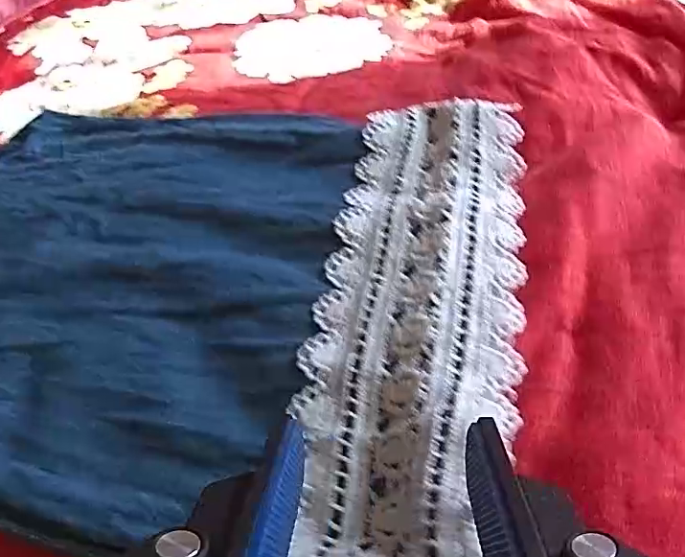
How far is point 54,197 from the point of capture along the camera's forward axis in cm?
27.6

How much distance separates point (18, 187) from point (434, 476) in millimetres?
274

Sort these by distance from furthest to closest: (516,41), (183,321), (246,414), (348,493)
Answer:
1. (516,41)
2. (183,321)
3. (246,414)
4. (348,493)

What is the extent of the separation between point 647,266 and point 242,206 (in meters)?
0.163

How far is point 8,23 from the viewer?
677 mm

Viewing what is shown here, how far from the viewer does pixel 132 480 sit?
0.175 m

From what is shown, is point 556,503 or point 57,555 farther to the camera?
point 57,555

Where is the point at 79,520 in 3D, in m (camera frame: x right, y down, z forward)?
(-0.088, 0.079, 0.170)

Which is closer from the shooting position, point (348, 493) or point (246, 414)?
point (348, 493)

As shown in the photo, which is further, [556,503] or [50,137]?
[50,137]

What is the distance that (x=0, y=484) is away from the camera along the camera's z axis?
0.180m

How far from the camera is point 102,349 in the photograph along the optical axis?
209 millimetres

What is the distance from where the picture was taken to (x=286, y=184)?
0.249 m

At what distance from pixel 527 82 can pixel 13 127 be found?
0.353 metres

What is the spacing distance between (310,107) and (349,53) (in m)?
0.081

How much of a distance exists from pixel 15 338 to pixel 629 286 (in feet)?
0.800

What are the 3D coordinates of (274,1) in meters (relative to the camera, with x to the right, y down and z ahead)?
(-0.061, -0.238, 0.466)

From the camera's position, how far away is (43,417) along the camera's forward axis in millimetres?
195

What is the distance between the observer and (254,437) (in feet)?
0.583

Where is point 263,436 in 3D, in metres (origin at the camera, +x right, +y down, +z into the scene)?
(-0.025, 0.049, 0.177)

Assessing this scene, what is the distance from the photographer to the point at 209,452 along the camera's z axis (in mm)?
177

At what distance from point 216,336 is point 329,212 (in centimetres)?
6.6

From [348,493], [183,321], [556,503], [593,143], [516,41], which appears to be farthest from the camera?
[516,41]
